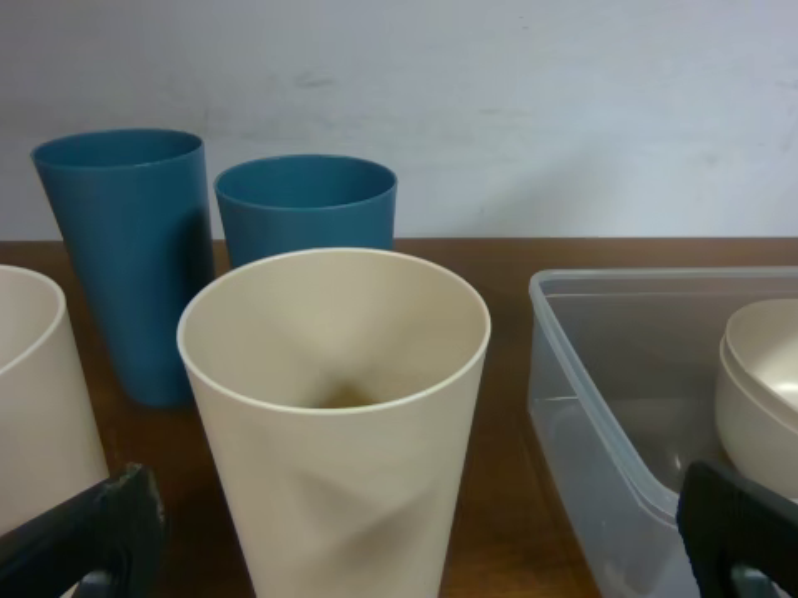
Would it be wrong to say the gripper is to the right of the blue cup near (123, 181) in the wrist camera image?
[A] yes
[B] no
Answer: B
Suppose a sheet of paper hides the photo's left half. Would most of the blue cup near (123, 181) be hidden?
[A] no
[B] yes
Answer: B
